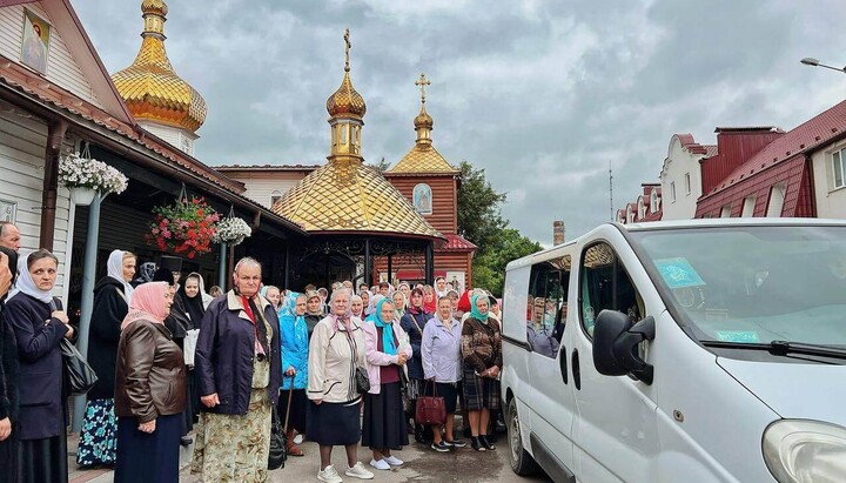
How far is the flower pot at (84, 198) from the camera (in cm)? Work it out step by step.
Endpoints: (69, 193), (96, 193)
True size ≈ 31.6 cm
Apparent size = 96 − 69 = 27 px
Focal length ≈ 570 px
Depth = focal length × true size ÷ apparent size = 570 × 31.6 ÷ 27 = 667.1 cm
